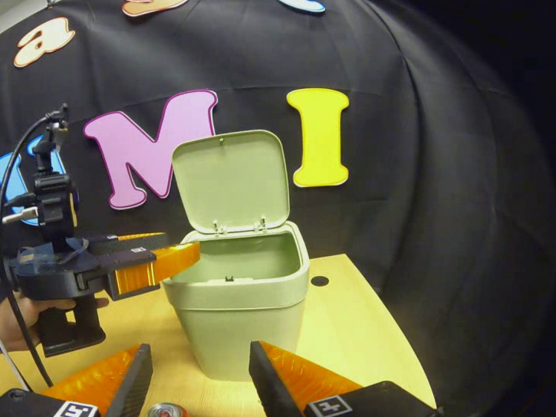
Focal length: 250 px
Operator: what is distance of the point at (80, 100) to the camera
Round it.
Robot: approx. 43 cm
Operator: At what distance from the camera does the point at (37, 395) appear? Round it.
Robot: approx. 3 cm
Operator: dist the point at (331, 266) to the point at (185, 147)? Round it.
Robot: approx. 59 cm
